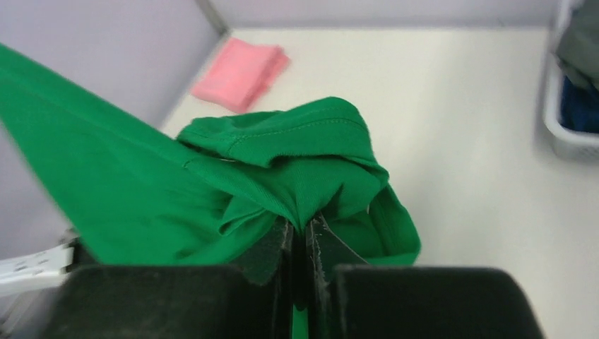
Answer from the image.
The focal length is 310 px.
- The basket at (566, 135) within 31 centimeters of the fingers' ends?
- no
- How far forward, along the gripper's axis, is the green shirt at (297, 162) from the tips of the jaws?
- 13 millimeters
